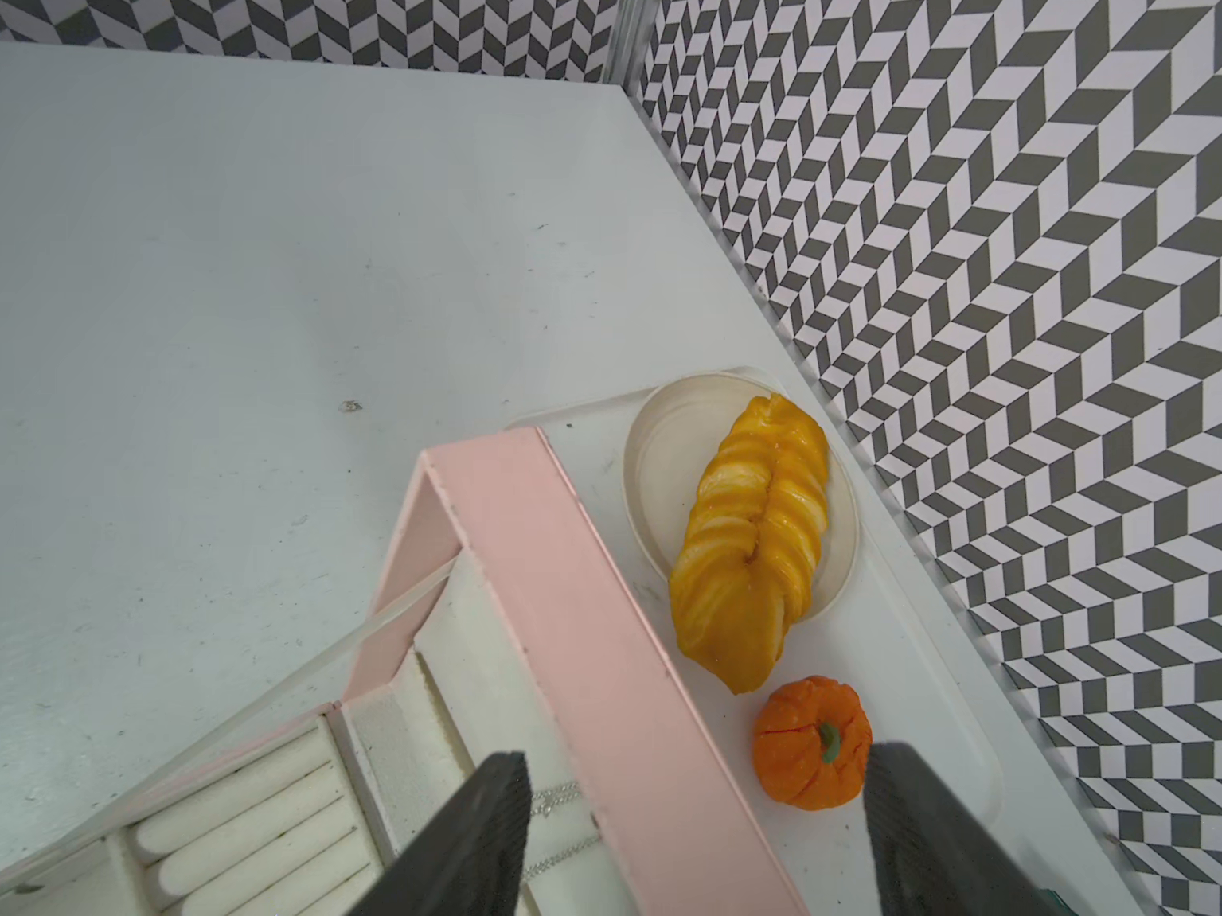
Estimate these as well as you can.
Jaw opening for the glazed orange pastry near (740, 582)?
roughly 3.8 inches
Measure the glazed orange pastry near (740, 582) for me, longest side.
roughly 8.3 inches
